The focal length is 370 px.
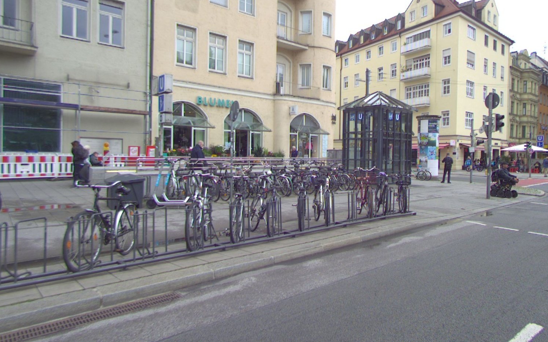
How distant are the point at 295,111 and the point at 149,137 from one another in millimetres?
9542

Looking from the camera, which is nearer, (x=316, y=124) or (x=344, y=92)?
(x=316, y=124)

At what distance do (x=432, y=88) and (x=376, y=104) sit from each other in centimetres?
3279

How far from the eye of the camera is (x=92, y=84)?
1785 cm

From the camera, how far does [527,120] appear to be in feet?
171

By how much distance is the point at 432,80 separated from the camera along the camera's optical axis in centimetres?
4338

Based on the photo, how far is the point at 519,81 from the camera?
51637 mm

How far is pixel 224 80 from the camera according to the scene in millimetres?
22202

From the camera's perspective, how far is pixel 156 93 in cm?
1605

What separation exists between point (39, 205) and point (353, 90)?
52.5 m

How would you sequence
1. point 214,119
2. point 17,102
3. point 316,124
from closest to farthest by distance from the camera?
point 17,102 < point 214,119 < point 316,124

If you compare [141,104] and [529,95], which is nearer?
[141,104]

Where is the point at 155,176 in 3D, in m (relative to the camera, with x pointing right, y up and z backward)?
(-3.63, -0.15, -11.67)

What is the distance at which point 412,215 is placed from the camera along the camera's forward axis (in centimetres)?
871

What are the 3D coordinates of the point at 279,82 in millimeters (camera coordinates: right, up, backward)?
(418, 5826, -24702)

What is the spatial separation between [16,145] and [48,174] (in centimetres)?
186

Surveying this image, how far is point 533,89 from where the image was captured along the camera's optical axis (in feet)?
170

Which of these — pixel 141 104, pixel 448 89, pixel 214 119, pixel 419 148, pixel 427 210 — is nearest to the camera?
pixel 427 210

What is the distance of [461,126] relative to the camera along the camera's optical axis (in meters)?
40.8

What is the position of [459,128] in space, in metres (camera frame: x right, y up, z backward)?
(21.29, 4.67, -40.46)

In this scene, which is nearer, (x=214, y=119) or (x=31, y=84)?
(x=31, y=84)

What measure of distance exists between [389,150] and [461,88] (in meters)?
30.7

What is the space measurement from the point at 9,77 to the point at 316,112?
1731 centimetres
